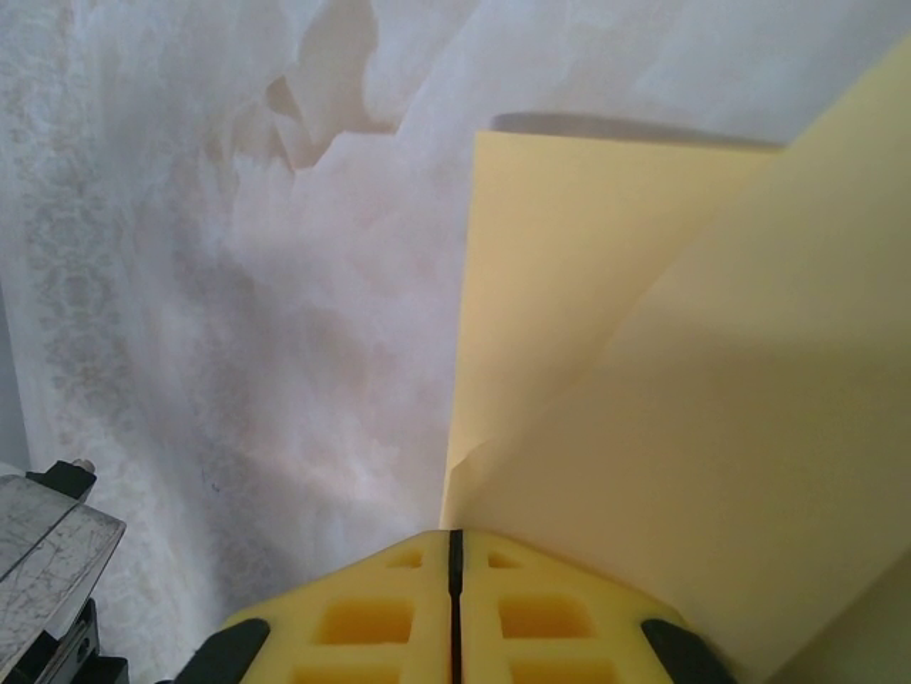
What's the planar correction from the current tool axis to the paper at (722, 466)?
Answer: Right 0.028 m, then up 0.034 m.
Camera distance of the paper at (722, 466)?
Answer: 0.061 m.
